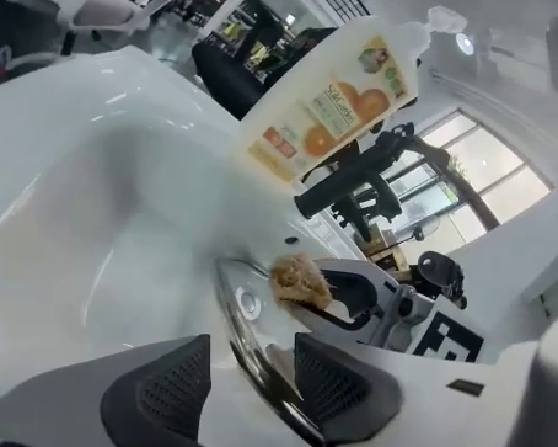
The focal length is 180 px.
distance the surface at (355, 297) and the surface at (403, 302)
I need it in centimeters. About 5.4 centimeters.
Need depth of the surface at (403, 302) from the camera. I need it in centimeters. About 15.3 centimeters.
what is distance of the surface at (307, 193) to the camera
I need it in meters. About 0.294 meters.
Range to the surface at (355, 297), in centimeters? About 19.6 centimeters.
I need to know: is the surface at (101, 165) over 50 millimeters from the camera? Yes.
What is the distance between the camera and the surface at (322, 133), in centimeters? About 19.4 centimeters.
